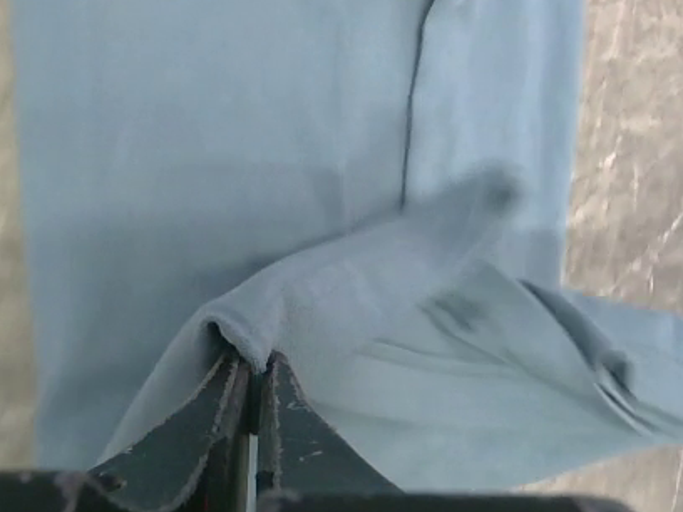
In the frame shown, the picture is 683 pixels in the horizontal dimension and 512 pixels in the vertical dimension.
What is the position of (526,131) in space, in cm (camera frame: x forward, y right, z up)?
(33.2, 9.0, 6.1)

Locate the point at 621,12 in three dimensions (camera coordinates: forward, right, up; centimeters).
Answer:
(38.6, 15.7, 13.6)

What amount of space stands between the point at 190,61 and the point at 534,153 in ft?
0.599

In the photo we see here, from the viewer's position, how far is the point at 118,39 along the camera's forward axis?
220mm

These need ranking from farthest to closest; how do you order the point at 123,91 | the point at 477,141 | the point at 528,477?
the point at 477,141, the point at 528,477, the point at 123,91

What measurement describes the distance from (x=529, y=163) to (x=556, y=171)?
2.1cm

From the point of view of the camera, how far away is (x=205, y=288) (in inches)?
9.36

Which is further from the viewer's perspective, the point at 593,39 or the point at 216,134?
the point at 593,39

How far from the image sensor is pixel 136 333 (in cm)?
22.2

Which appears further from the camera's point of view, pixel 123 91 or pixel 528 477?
pixel 528 477

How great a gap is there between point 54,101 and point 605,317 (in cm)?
21.3

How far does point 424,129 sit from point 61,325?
172 millimetres

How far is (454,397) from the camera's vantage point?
263 millimetres

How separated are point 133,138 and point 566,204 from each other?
232 millimetres

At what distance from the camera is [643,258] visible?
405mm

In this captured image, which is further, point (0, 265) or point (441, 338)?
point (441, 338)

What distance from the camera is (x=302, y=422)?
0.324 feet

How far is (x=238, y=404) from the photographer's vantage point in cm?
10.8

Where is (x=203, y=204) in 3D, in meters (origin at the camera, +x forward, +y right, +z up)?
(0.236, -0.050, 0.018)

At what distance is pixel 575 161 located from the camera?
364 millimetres

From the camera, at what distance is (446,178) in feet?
0.991

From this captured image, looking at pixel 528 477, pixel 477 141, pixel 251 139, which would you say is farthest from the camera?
pixel 477 141

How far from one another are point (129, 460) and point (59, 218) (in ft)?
0.486
